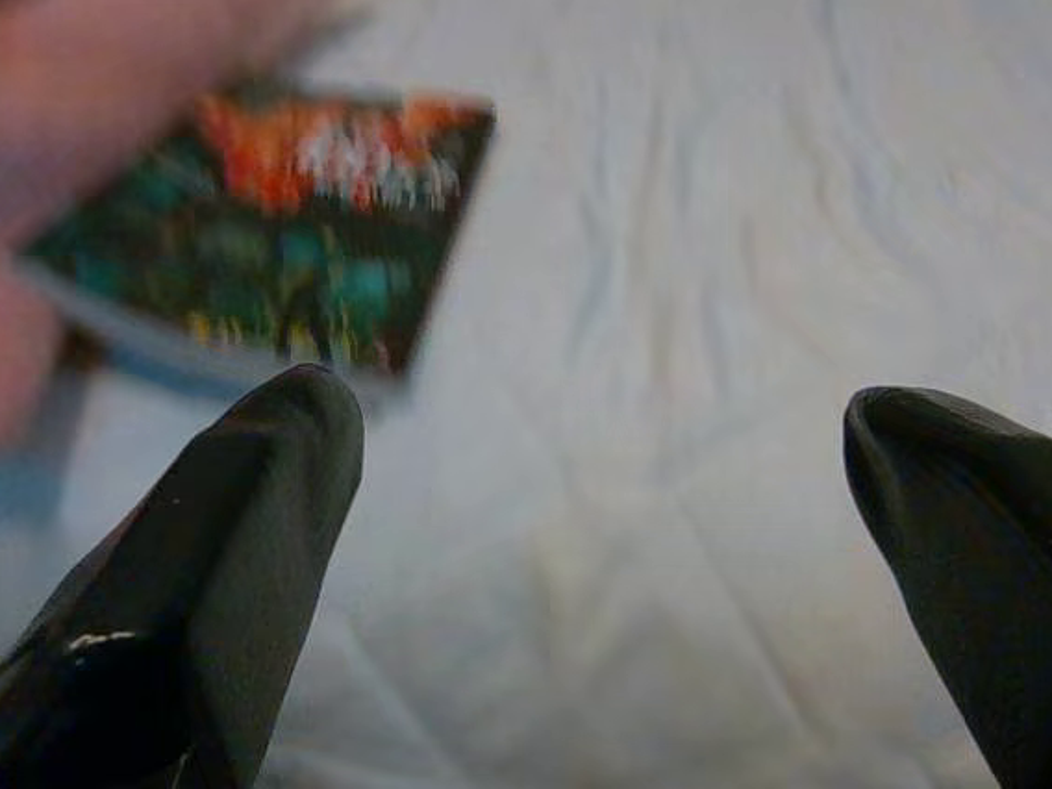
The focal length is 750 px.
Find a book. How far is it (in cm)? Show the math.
Pixel: (273, 241)
Edges: (58, 221), (449, 260)
Size in the image = √((449 − 58)² + (260 − 221)²) = 393 px
Physical size ≈ 14.5 cm
Distance = focal length × physical size ÷ size in the image = 750 × 14.5 ÷ 393 = 27.7 cm
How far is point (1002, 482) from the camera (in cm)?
7.0
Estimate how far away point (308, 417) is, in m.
0.084
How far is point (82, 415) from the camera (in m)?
0.269
